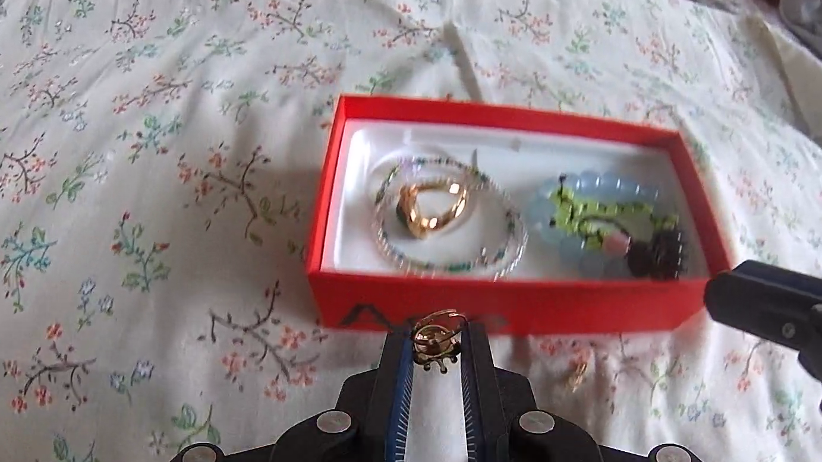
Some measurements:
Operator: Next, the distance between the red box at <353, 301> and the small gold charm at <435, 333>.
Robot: approximately 5.0 centimetres
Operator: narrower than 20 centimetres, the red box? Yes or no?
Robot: yes
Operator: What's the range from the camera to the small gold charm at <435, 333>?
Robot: approximately 12.3 centimetres
